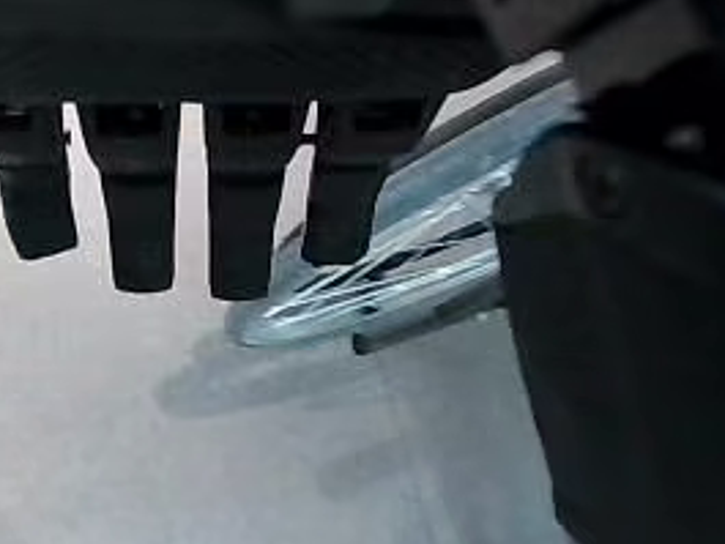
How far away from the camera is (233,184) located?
0.495ft

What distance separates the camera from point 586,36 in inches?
2.73

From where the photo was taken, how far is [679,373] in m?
0.069

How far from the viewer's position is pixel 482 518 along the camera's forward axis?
729 mm

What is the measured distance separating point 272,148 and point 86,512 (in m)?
0.530

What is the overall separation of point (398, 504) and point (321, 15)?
666 mm

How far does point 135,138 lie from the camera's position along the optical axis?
13.2cm

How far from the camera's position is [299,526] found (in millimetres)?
659

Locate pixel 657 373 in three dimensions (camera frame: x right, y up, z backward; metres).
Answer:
(0.023, -0.008, -0.071)

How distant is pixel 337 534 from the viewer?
67.2 cm

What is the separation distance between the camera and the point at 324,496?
67.2 centimetres

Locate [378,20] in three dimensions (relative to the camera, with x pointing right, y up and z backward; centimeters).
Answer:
(0.1, 2.0, -7.2)

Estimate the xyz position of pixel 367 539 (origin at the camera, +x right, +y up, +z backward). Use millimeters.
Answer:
(5, -224, -683)

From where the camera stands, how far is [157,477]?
615 millimetres

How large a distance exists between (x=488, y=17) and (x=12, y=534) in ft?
1.969
